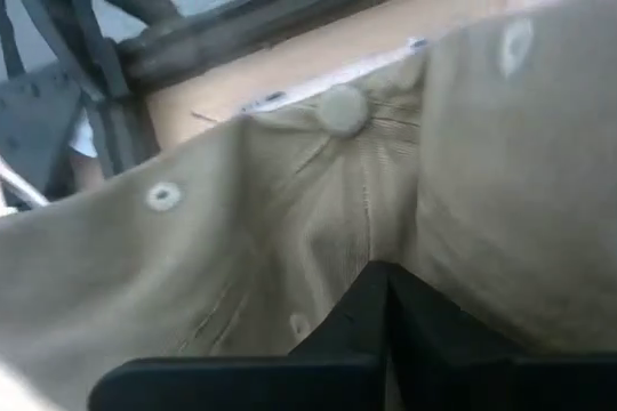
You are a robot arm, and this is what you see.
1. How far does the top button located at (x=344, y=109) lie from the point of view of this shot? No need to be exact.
About 12 cm from the camera.
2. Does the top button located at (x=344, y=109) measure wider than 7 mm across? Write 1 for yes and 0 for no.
1
